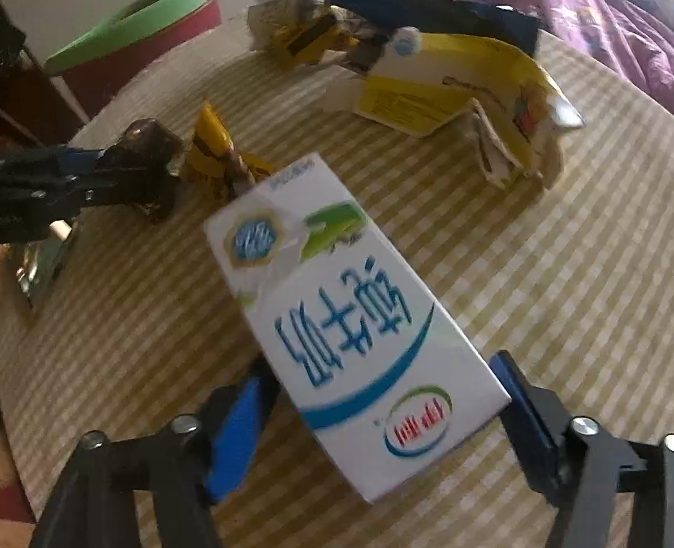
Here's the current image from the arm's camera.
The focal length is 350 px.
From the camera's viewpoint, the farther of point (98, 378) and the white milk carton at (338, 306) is point (98, 378).
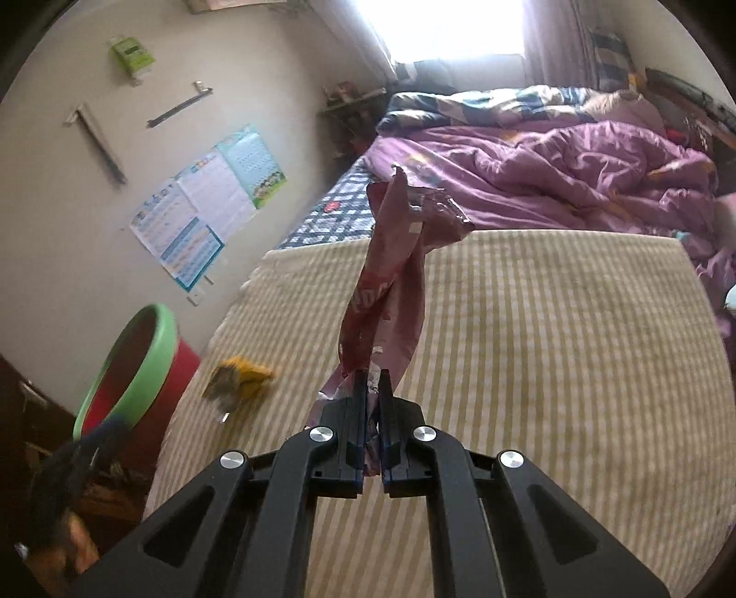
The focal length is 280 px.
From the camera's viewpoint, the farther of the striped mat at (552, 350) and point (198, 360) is point (198, 360).
